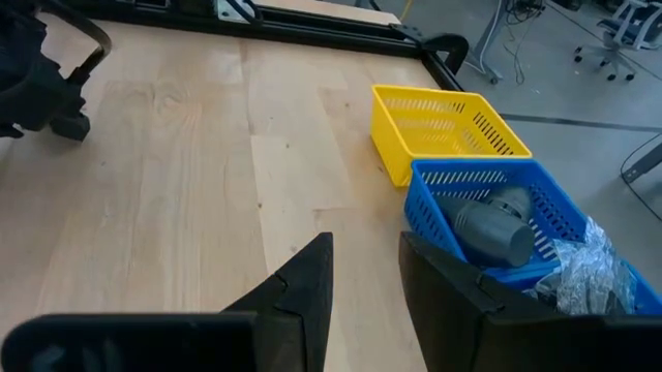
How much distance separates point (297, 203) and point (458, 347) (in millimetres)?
244

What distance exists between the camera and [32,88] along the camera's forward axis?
0.645ft

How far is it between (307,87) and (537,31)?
4.554 meters

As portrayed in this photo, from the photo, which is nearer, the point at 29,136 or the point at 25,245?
the point at 25,245

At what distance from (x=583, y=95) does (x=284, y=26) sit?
348.2cm

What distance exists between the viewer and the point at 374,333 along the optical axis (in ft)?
0.796

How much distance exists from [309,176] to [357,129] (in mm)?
103

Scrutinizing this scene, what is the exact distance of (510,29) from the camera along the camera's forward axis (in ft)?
12.008

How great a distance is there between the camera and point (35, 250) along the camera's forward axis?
221 mm

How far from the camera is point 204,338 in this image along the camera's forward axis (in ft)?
0.114

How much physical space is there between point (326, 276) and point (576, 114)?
3.360m

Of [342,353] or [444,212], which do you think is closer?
[342,353]

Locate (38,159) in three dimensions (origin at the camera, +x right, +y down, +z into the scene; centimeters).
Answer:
(-23.7, -2.3, 26.6)

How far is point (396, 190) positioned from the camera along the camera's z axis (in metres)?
0.345

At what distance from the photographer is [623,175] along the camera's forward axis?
7.288 feet

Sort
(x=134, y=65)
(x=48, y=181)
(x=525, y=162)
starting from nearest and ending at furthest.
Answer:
(x=48, y=181), (x=525, y=162), (x=134, y=65)

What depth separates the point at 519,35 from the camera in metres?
3.620

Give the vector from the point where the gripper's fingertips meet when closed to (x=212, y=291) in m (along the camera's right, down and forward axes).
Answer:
(-0.095, 0.054, 0.124)

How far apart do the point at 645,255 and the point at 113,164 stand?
2.350 metres

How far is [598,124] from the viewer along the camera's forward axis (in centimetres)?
267.0

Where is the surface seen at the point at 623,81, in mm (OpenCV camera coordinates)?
(3096, -1143, 3522)

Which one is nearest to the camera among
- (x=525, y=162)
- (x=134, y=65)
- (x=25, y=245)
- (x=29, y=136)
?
(x=25, y=245)

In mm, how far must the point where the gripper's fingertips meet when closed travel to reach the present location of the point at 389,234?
202

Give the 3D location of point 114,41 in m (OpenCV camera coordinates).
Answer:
(-0.260, -0.174, 0.393)

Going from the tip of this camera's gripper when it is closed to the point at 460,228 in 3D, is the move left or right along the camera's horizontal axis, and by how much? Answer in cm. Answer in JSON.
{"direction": "right", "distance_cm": 8.2}

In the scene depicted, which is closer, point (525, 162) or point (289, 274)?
point (289, 274)

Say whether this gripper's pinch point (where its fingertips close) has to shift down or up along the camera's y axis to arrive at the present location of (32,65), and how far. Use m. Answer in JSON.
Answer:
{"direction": "up", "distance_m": 0.094}
